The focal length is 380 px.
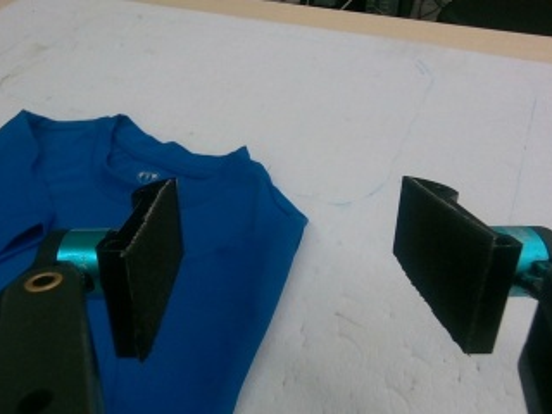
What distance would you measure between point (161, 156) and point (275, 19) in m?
0.22

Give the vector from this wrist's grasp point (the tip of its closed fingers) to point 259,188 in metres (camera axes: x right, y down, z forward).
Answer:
(-0.012, -0.018, 0.121)

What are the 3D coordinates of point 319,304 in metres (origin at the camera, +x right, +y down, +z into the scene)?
(0.023, 0.051, 0.198)

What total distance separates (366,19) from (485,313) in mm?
371

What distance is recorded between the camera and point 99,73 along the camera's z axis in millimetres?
370

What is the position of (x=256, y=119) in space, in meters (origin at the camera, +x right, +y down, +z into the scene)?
(-0.016, -0.069, 0.297)

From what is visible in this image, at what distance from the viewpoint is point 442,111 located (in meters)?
0.28

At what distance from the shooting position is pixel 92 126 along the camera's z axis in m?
0.30

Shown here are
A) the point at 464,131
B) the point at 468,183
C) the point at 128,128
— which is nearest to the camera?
the point at 468,183

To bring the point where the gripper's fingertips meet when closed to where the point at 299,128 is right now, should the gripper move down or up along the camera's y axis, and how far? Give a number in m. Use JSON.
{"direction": "up", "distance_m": 0.066}

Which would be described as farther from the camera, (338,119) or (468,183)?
(338,119)

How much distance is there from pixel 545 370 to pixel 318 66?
0.31 m

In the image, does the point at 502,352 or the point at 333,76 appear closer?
the point at 502,352

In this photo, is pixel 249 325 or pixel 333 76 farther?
pixel 333 76

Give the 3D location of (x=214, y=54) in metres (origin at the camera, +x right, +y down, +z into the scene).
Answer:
(-0.061, -0.152, 0.368)

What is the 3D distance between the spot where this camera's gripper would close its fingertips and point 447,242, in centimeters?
4.6

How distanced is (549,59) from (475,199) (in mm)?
168

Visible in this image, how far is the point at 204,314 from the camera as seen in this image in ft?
0.64

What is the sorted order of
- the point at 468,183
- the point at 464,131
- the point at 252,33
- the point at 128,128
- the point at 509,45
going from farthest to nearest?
1. the point at 252,33
2. the point at 509,45
3. the point at 128,128
4. the point at 464,131
5. the point at 468,183

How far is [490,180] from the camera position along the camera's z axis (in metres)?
0.24

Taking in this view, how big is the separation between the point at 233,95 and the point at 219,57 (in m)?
0.07

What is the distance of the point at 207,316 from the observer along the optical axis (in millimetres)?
194

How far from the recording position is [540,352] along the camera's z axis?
0.07 meters

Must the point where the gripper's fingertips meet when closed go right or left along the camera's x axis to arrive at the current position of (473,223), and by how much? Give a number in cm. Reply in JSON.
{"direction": "right", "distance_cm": 3.8}

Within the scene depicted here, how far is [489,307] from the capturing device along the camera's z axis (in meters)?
0.08

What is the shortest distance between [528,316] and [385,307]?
0.213 ft

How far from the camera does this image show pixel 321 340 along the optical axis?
0.611 ft
